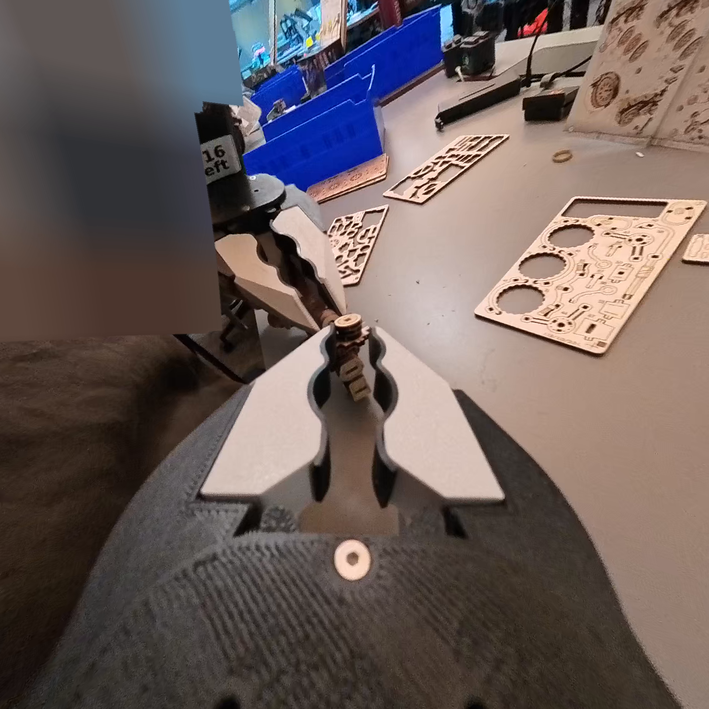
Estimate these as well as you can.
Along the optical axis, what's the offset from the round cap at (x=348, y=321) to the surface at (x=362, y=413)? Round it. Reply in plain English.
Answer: In this image, the surface at (x=362, y=413) is behind the round cap at (x=348, y=321) by roughly 9 centimetres.
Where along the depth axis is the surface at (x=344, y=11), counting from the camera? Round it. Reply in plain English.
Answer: The scene depth at the surface at (x=344, y=11) is 93 centimetres.
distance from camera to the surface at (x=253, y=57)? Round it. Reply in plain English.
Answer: From the viewpoint of this photo, the surface at (x=253, y=57) is 396 centimetres away.
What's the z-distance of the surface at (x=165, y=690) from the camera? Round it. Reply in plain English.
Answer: In camera coordinates, the surface at (x=165, y=690) has a depth of 4 centimetres.
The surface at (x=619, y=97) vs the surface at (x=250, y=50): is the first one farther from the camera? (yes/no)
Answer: no
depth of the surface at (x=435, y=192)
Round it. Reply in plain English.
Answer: The z-distance from the camera to the surface at (x=435, y=192) is 39 centimetres.
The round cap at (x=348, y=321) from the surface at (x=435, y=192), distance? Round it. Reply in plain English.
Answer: The direct distance between the round cap at (x=348, y=321) and the surface at (x=435, y=192) works out to 34 centimetres.
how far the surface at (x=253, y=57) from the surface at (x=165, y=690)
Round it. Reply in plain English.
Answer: distance from the surface at (x=253, y=57) to the surface at (x=165, y=690) is roughly 575 centimetres
